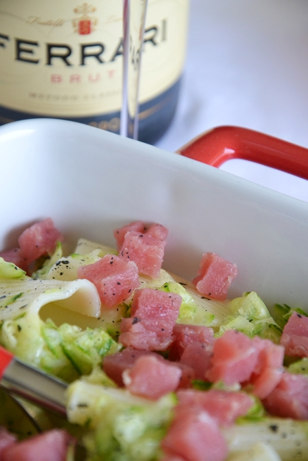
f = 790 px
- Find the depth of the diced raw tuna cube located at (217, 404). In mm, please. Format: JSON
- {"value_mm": 193}
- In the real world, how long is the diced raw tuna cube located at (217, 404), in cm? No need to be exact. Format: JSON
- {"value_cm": 2}
